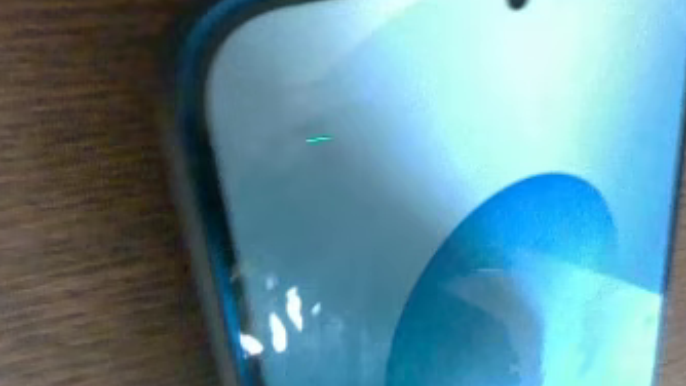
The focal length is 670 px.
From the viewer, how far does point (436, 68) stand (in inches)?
2.85

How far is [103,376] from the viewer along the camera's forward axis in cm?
9.0

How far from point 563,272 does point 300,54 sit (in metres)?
0.051

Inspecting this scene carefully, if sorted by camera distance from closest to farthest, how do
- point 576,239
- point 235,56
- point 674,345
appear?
1. point 235,56
2. point 576,239
3. point 674,345

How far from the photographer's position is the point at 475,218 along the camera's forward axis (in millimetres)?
82

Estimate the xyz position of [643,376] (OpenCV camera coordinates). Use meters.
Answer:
(0.053, 0.033, 0.112)

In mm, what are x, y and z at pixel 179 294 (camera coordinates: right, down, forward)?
(-20, 13, 88)

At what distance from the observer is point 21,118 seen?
0.247ft

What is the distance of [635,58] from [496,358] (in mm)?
46

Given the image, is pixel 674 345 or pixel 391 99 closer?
pixel 391 99

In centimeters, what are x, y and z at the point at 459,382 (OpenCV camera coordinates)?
(1.6, 2.6, 9.2)

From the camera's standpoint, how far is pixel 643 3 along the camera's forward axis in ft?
0.261

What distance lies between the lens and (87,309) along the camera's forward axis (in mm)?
86

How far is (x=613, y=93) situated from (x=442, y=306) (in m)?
0.036

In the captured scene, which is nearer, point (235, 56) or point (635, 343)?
point (235, 56)

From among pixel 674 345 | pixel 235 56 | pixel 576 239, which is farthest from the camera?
pixel 674 345

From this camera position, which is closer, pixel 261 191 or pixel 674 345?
pixel 261 191

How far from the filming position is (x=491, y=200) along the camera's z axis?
3.24 inches

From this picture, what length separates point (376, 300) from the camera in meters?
0.081

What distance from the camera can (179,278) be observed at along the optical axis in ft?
0.287

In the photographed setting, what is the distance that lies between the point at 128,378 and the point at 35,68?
0.134 feet

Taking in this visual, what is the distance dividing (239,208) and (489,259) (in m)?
0.035
